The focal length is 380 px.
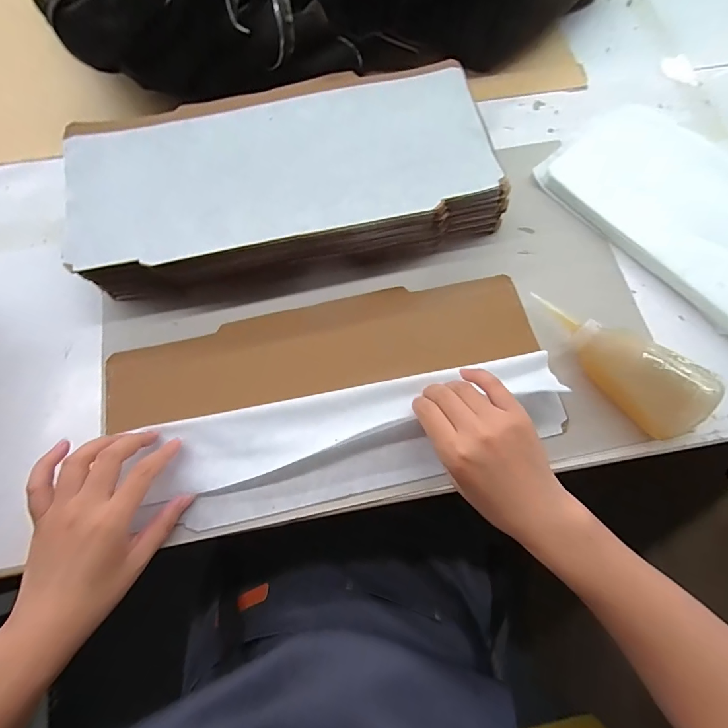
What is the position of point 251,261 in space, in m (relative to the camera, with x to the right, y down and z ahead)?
(-0.111, -0.101, 0.377)

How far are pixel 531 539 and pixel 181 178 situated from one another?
17.76 inches

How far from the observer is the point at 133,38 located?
1.359ft

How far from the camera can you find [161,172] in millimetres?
386

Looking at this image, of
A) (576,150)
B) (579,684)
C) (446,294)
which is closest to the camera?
(446,294)

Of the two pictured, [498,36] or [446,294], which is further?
[498,36]

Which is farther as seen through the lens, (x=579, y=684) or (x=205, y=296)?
(x=579, y=684)

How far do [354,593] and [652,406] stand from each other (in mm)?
320

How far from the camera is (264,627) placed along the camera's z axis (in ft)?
1.161

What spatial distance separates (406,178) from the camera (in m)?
0.387

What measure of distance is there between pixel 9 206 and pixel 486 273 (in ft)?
1.792

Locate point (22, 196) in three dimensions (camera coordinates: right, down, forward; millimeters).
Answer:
(-393, -193, 442)

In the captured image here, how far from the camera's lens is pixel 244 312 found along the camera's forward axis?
0.410 meters

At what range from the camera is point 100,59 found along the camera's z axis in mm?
431

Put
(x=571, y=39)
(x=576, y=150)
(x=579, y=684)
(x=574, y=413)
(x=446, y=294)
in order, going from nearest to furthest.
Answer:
1. (x=574, y=413)
2. (x=446, y=294)
3. (x=576, y=150)
4. (x=571, y=39)
5. (x=579, y=684)

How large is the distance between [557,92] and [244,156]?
406 millimetres

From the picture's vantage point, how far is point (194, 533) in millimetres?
332

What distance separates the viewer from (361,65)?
0.479m

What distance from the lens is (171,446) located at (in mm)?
340

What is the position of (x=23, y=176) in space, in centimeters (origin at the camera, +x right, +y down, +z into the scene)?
(-40.1, -22.1, 45.1)

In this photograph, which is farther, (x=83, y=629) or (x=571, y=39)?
(x=571, y=39)

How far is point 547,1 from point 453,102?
21.0 centimetres

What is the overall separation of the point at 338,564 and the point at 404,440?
15.7 centimetres
